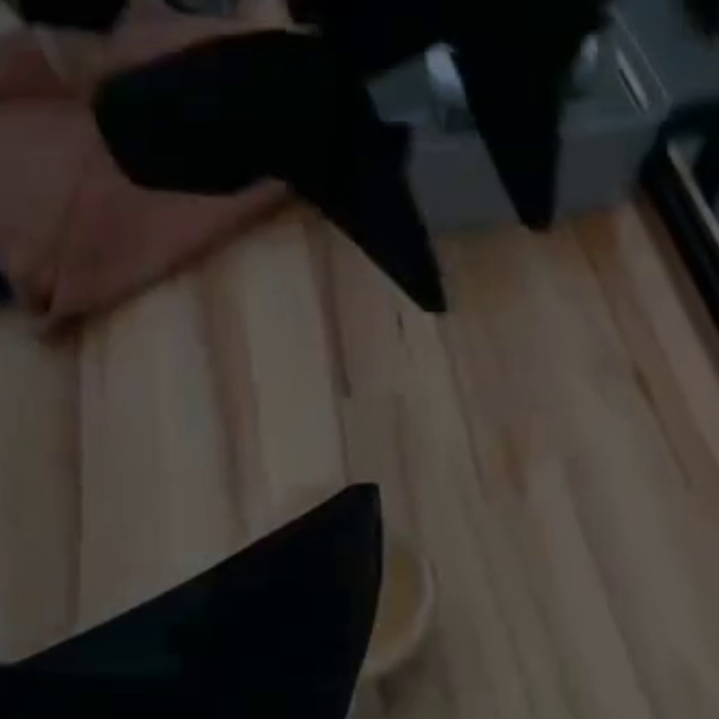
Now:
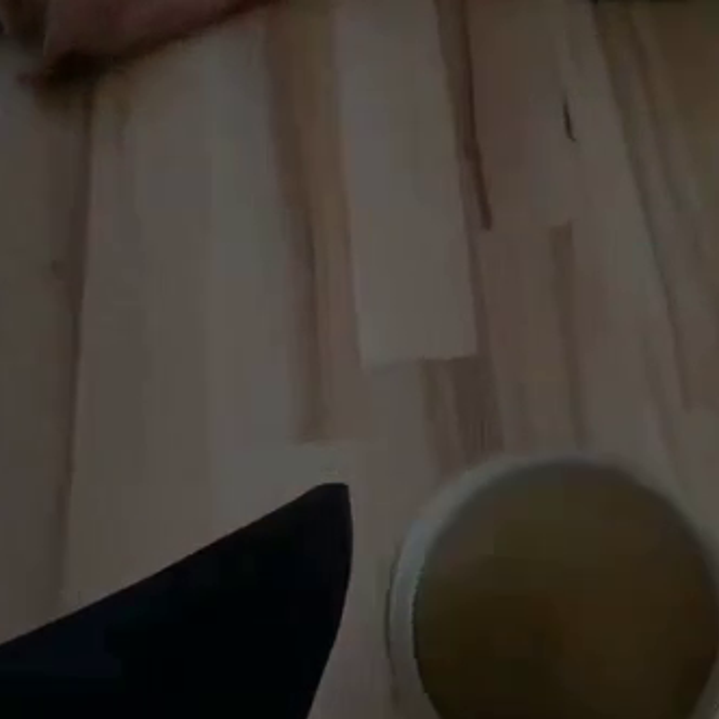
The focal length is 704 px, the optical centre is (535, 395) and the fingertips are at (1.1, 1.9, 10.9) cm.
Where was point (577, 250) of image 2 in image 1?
[408, 405]
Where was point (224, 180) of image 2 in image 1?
[171, 383]
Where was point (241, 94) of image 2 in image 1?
[179, 325]
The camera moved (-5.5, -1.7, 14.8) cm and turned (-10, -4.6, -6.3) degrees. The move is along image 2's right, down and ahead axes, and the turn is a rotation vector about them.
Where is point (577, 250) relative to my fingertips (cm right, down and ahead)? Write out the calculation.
Same point in image 1: (408, 405)
Lens distortion: small
Corrected for the turn = (408, 405) rotated by (10, 4.6, 6.3) degrees = (471, 271)
Shift in x = 471 - 577 = -106 px
Pixels from centre = 471 - 535 = -64 px
Depth = (focal length * move right - pixels from centre * move ahead) / shift = (704 * (-5.5) - (-64) * 14.8) / (-106) = (-3872 - (-947.2)) / (-106) = -2924.8 / (-106) = 27.6 cm
Right of the camera = (x - centre x) * depth / focal length = (577 - 535) * 27.6 / 704 = 1.6 cm
Down from the camera = (y - centre y) * depth / focal length = (250 - 395) * 27.6 / 704 = -5.7 cm
Offset = (right, down, depth) - fingertips = (1.6, -5.7, 27.6) - (1.1, 1.9, 10.9) = (0.5, -7.6, 16.7) cm
Between the fingers? no
